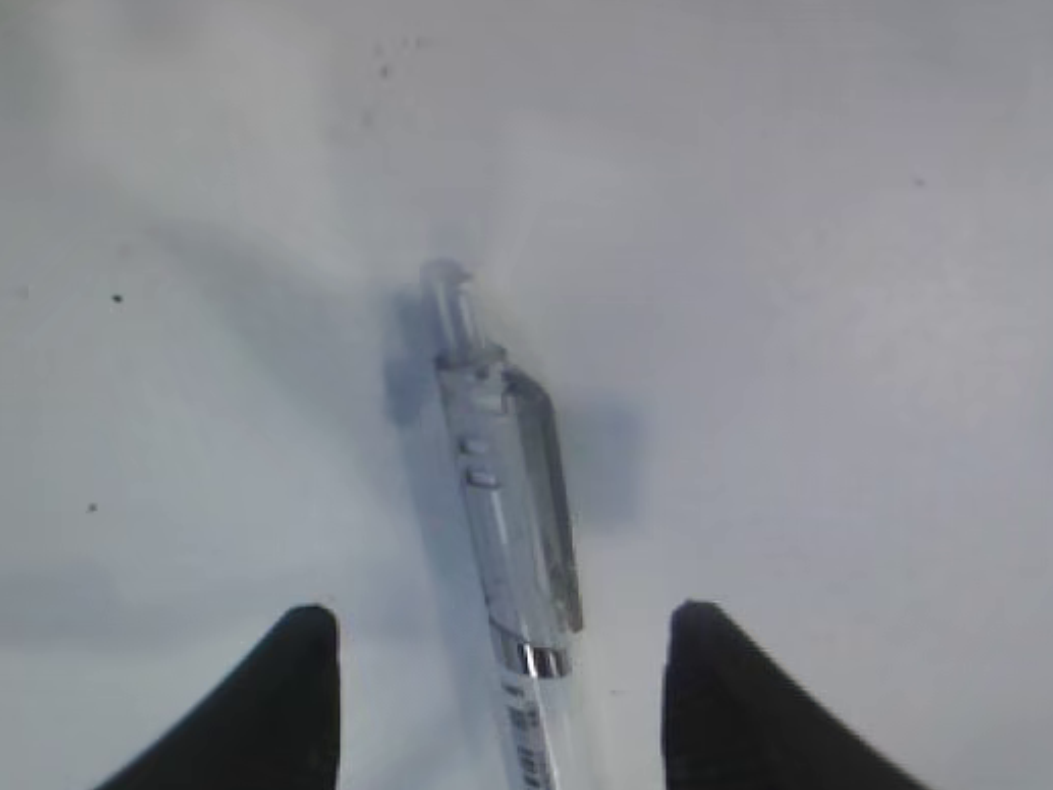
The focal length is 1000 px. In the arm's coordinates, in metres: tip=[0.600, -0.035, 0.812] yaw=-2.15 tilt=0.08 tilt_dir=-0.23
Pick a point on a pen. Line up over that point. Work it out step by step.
Pen: pixel (500, 416)
Spot straight below the gripper: (507, 568)
Offset right in the picture ≈ -0.001 m
Offset up in the picture ≈ 0.023 m
Picture right, in the arm's axes = (cos(yaw), sin(yaw)) = (cos(-2.15), sin(-2.15)) = (-0.547, -0.837)
Picture up, in the arm's axes = (-sin(yaw), cos(yaw)) = (0.837, -0.547)
Move = offset right * picture right + offset up * picture up = -0.001 * (-0.547, -0.837) + 0.023 * (0.837, -0.547) = (0.020, -0.012) m
Target = tip + move = (0.600, -0.035) + (0.020, -0.012) = (0.620, -0.047) m
Length of the move = sqrt(0.020^2 + (-0.012)^2) = 0.023 m
Already lined up (within 0.02 m)? 0.023 >= 0.02, so no
